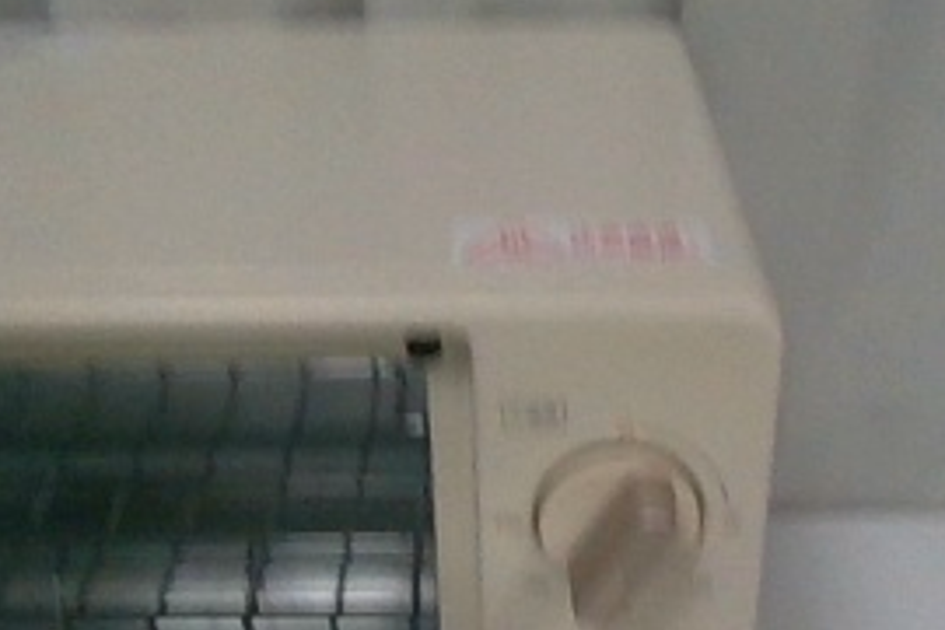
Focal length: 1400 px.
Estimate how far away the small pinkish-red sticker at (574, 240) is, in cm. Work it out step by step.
Real size ≈ 5.4 cm
Edges: (453, 243), (708, 237)
Apparent size = √((708 − 453)² + (243 − 237)²) = 255 px
Depth = focal length × real size / apparent size = 1400 × 5.4 / 255 = 29.6 cm
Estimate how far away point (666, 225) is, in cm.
30.2
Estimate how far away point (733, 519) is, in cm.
29.3
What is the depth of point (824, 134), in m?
0.46
